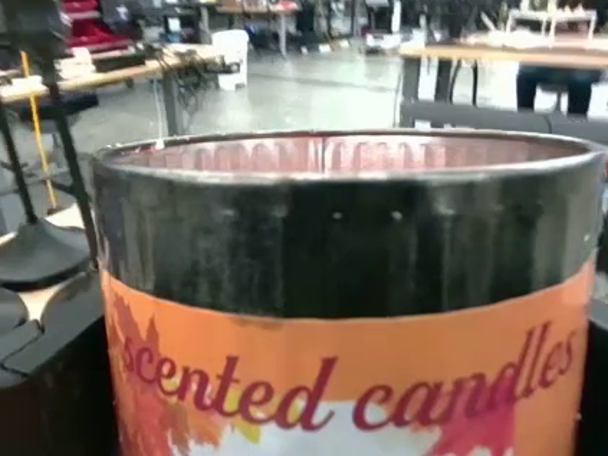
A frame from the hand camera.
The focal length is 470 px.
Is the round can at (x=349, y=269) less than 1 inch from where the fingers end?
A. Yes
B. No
B
